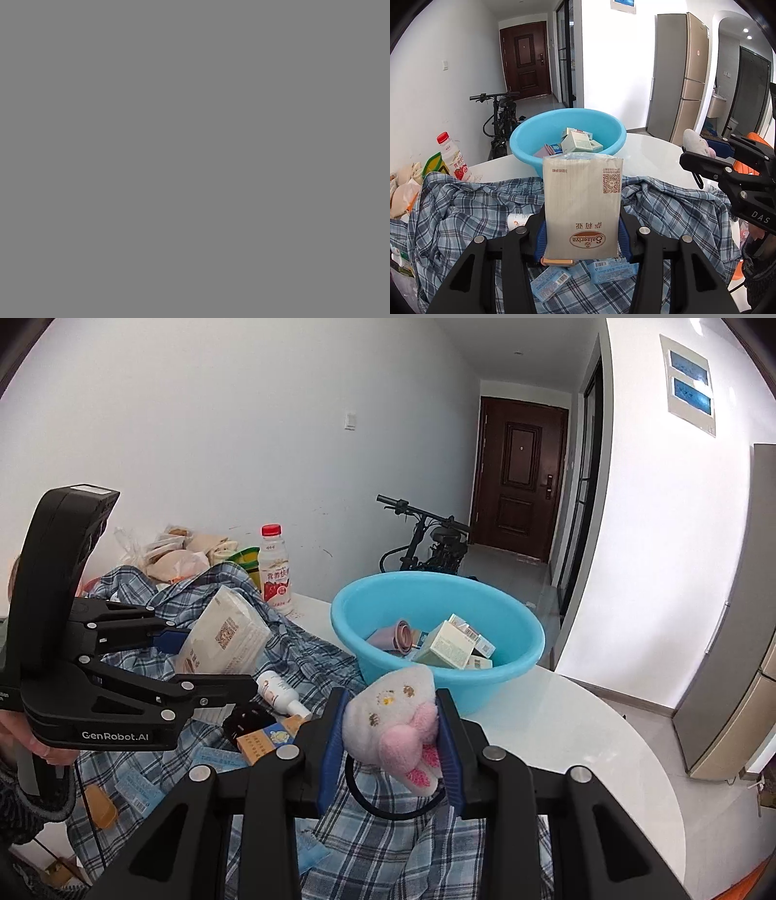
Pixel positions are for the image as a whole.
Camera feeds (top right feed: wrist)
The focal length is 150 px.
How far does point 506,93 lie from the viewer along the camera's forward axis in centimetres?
110.2

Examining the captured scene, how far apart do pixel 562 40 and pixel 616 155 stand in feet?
8.530

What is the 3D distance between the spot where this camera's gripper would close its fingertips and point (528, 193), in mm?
258

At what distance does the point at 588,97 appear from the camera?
150.6 cm

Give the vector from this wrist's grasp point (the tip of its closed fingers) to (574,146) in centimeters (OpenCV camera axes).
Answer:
(-2.0, -7.6, 24.0)

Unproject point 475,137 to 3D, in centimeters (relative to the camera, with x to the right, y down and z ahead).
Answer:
(-116.7, -28.1, 127.9)

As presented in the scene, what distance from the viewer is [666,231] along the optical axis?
242 mm

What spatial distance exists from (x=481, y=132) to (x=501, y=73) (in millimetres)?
2200

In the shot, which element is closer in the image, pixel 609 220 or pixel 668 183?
pixel 609 220

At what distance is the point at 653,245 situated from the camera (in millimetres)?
62

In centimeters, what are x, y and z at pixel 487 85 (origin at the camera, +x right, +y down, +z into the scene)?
(-150.1, -122.3, 174.5)

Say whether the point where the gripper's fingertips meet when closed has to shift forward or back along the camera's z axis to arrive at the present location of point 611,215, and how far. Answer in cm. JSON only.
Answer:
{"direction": "back", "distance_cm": 4.0}

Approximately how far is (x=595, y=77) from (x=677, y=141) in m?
1.301

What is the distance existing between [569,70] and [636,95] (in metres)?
1.199

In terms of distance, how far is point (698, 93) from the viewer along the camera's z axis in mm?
1226

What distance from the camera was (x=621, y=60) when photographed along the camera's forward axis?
1.302 m

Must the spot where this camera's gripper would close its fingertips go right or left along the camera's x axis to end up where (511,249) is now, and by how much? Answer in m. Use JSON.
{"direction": "left", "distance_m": 0.036}

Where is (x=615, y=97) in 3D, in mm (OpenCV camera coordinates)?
(392, -778, 1604)

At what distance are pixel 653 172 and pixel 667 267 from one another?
0.278 meters

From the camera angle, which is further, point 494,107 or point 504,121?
point 504,121

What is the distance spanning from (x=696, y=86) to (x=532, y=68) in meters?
3.651

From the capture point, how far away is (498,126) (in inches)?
47.29

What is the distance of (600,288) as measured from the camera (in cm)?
19.2

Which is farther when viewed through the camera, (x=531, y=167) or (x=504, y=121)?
(x=504, y=121)

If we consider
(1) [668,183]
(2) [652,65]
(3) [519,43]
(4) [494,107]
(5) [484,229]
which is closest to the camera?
(5) [484,229]

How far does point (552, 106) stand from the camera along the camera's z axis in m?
2.993

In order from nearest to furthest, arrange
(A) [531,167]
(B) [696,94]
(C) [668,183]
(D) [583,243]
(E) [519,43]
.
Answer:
1. (D) [583,243]
2. (C) [668,183]
3. (A) [531,167]
4. (B) [696,94]
5. (E) [519,43]
